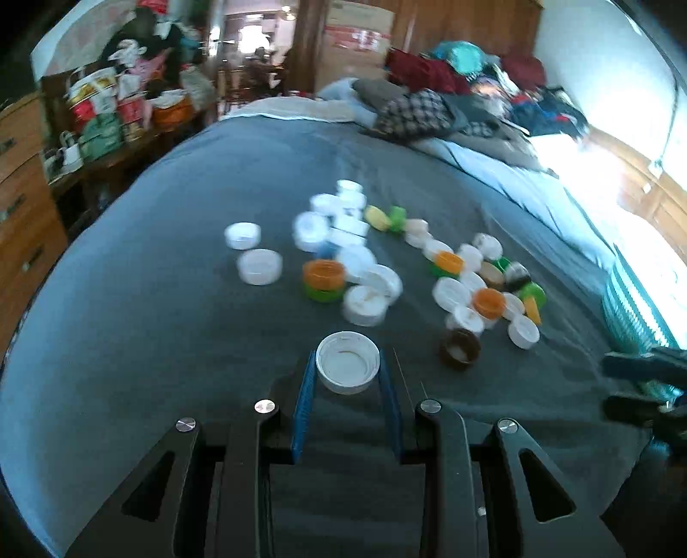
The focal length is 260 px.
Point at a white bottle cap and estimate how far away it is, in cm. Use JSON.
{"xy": [348, 362], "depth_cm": 11.3}
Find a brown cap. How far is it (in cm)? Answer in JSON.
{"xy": [460, 348], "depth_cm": 17.0}
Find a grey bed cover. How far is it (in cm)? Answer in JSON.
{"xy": [150, 309], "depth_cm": 15.4}
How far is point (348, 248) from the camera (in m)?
0.210
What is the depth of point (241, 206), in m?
0.266
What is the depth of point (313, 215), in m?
0.233
